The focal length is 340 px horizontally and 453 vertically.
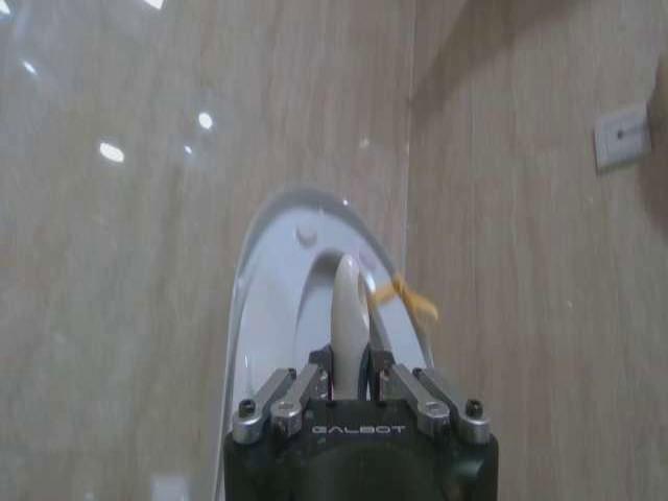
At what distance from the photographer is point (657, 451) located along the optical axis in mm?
557

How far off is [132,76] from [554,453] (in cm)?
102.8

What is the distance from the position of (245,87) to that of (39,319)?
0.55 meters

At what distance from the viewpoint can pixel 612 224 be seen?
0.67 meters

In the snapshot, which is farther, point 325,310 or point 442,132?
point 442,132

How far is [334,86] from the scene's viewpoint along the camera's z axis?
1.03 metres

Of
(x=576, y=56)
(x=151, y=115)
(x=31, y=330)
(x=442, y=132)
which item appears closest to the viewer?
(x=31, y=330)

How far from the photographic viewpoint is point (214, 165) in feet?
2.49

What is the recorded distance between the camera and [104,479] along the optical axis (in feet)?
1.74

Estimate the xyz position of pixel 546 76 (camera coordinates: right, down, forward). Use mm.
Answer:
(546, -344, 862)

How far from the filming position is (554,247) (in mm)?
758

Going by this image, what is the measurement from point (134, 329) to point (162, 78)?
0.40m

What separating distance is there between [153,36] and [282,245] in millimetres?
502

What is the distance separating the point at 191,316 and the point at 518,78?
952 millimetres

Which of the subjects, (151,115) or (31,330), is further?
(151,115)

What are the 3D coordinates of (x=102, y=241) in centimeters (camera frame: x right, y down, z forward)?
(-41.2, -1.7, 60.2)

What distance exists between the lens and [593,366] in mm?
650

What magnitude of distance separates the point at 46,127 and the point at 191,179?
240mm

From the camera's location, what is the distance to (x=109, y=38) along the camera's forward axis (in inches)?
26.37

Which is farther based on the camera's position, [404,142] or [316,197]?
[404,142]

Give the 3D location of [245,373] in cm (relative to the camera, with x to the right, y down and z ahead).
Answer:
(-10.5, 10.5, 39.8)

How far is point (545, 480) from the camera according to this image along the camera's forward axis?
0.68m

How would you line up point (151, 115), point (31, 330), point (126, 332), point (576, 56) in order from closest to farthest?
point (31, 330) → point (126, 332) → point (151, 115) → point (576, 56)
